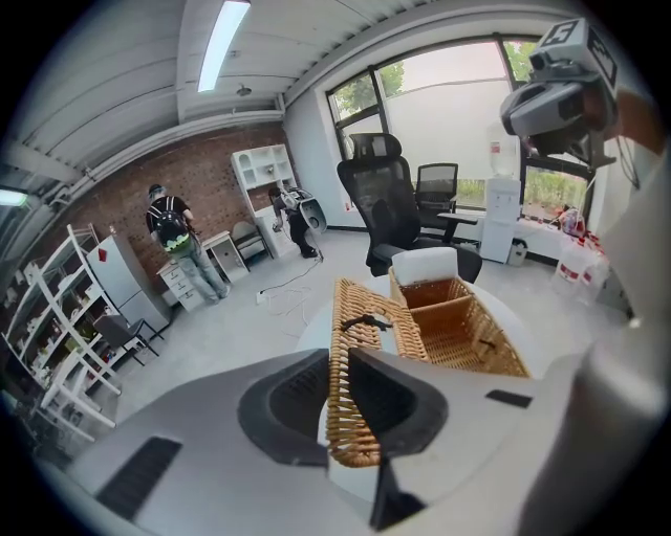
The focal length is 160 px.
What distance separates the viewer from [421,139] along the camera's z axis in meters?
1.62

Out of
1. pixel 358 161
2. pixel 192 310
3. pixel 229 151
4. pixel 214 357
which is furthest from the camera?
pixel 229 151

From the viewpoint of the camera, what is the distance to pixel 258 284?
2.06m

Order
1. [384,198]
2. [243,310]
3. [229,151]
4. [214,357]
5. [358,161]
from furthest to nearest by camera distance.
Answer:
[229,151]
[243,310]
[214,357]
[384,198]
[358,161]

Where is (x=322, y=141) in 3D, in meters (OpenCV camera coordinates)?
(-0.259, -2.213, 2.302)

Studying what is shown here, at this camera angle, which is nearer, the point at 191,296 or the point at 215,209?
the point at 191,296

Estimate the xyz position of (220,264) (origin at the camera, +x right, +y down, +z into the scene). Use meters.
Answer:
(-1.883, -0.075, 2.218)

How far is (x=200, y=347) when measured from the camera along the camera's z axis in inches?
49.14

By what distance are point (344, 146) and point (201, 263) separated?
114.47 inches

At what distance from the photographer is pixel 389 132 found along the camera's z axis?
1.80 m

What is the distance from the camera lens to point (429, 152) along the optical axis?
1657mm

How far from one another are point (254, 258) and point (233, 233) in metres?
0.64

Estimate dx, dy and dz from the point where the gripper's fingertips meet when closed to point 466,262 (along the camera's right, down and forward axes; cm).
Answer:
(67.8, -8.9, 59.8)

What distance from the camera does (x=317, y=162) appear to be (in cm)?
263.6

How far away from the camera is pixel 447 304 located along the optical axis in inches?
8.97

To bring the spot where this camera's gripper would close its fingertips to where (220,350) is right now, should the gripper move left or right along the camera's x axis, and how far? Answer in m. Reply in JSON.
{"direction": "left", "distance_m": 1.101}

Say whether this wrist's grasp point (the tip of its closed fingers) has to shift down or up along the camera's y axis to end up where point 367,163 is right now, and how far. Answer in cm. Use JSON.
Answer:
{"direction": "up", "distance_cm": 62.1}

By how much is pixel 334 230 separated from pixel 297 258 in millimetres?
1120

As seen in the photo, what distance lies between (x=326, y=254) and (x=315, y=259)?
0.18m

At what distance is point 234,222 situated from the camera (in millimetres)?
2567

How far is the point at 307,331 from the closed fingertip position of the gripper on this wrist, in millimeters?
293

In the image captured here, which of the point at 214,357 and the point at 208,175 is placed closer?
the point at 214,357

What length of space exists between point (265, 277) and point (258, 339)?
3.633 ft

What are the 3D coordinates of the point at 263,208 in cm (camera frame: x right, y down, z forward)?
(-145.7, -119.5, 285.5)

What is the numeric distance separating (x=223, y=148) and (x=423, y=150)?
322.7cm

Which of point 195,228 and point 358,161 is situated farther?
point 195,228

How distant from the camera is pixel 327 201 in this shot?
3.04m
